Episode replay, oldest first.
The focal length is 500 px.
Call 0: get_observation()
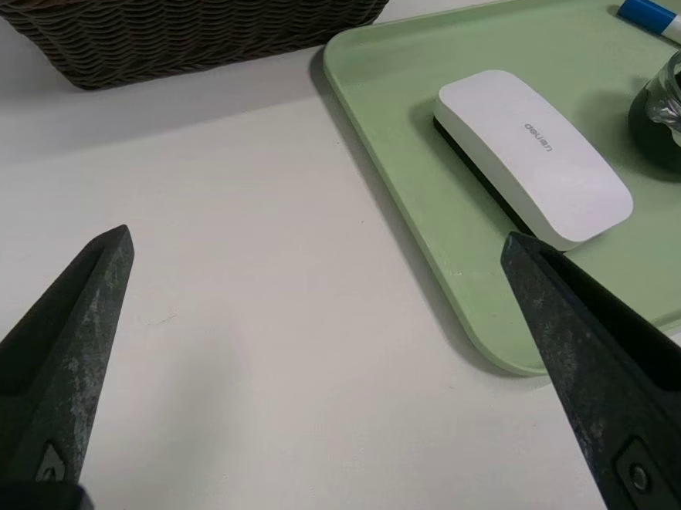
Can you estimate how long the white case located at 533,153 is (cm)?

12.8 centimetres

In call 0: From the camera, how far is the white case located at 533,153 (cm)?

28.7 centimetres

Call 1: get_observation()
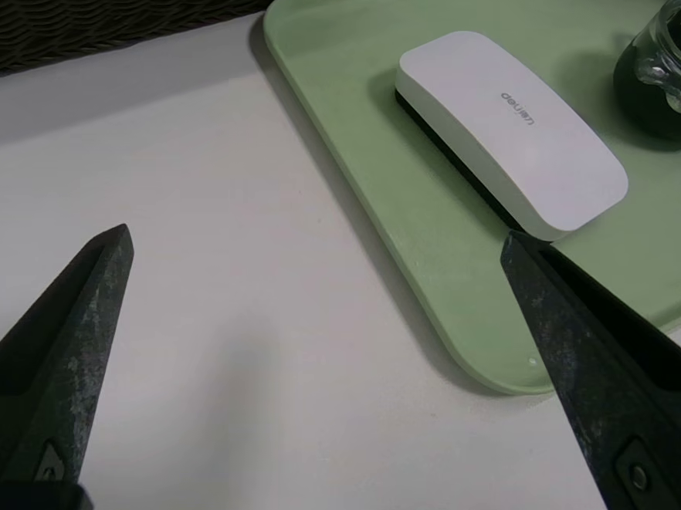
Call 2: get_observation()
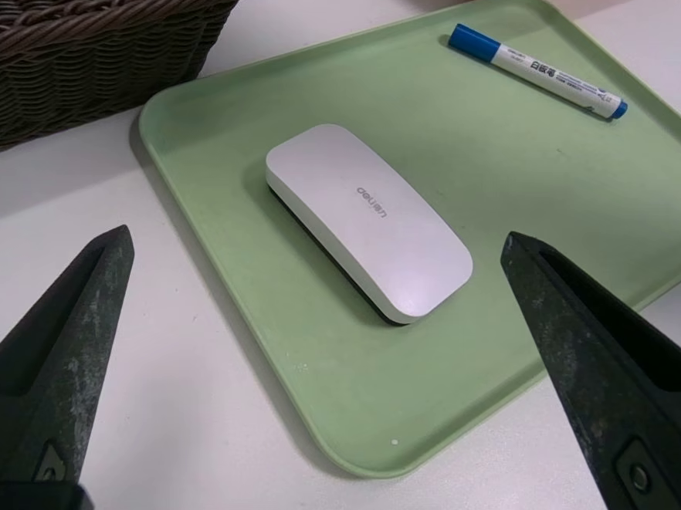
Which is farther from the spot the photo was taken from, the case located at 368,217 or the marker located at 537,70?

The marker

